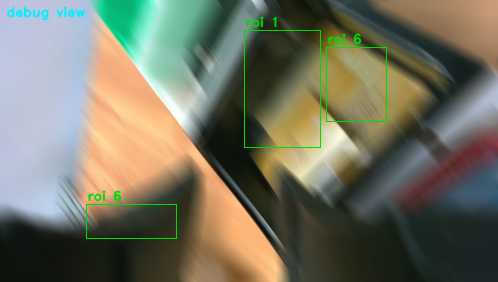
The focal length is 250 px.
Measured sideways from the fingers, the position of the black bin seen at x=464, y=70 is 94 millimetres right.
